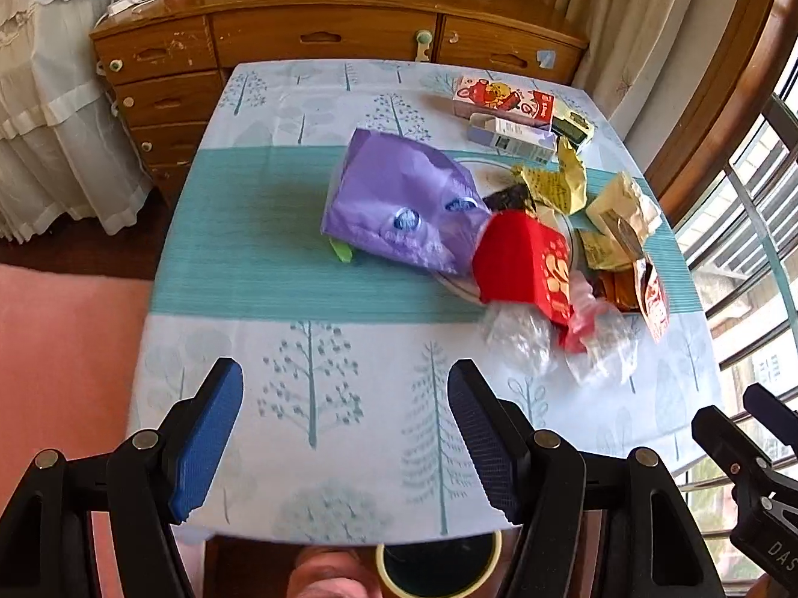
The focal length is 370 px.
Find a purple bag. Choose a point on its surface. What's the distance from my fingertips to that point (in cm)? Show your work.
Where the fingertips would meet: pixel (343, 371), depth ≈ 13.1 cm
Purple bag: pixel (403, 202), depth ≈ 27.8 cm
Ahead = object depth − fingertip depth = 27.8 − 13.1 = 14.7 cm
Right of the fingertips ≈ 4.6 cm
Down from the fingertips ≈ -9.1 cm
Total distance = √(ahead² + right² + down²) = √(14.7² + 4.6² + (-9.1)²) = 17.9 cm
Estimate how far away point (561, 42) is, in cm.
58.3
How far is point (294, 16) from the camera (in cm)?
63.6
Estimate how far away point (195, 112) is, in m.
0.867
